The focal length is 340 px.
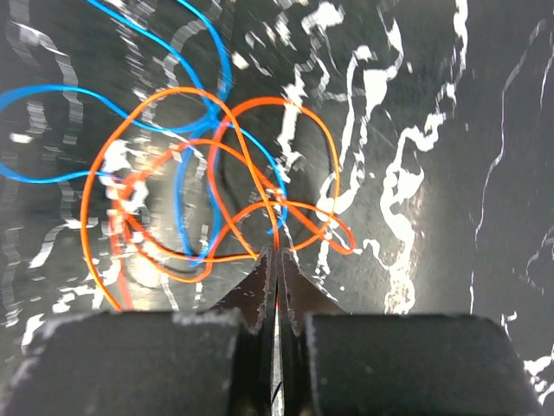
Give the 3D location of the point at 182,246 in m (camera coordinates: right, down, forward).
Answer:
(-0.061, 0.022, 0.211)

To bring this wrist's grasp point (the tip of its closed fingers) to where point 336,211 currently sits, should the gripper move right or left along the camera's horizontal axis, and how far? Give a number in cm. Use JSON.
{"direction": "right", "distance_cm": 3.6}

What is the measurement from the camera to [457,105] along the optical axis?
0.201 meters

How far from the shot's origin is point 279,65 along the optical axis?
194mm

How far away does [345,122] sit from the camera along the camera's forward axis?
20.1 centimetres

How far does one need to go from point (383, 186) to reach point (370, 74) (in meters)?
0.067

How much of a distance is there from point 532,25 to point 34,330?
359 mm

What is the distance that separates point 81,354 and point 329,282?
196 mm

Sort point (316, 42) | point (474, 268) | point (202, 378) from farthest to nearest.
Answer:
point (474, 268) → point (316, 42) → point (202, 378)

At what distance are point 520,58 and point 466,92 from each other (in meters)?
0.037

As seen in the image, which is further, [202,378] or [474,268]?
[474,268]

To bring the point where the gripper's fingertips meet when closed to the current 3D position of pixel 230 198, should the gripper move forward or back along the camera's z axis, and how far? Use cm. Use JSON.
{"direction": "forward", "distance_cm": 5.8}

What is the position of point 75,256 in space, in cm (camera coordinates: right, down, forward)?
(-12.8, 2.8, 21.0)

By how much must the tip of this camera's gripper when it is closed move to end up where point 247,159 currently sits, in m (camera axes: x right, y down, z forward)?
(-0.018, -0.051, 0.054)

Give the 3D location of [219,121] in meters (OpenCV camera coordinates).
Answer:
(-0.036, -0.053, 0.199)

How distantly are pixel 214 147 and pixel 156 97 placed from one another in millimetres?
44

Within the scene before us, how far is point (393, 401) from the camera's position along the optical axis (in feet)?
0.096

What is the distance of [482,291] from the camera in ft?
0.731

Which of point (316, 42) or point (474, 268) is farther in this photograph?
point (474, 268)

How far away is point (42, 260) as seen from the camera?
0.689 feet

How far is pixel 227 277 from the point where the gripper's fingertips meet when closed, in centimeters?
7.7

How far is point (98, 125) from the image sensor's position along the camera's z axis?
197 mm

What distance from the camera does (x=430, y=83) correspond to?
0.199 m

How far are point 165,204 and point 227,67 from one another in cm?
8.8

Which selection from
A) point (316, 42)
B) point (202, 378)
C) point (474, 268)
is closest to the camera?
point (202, 378)

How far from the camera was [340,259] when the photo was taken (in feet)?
0.708
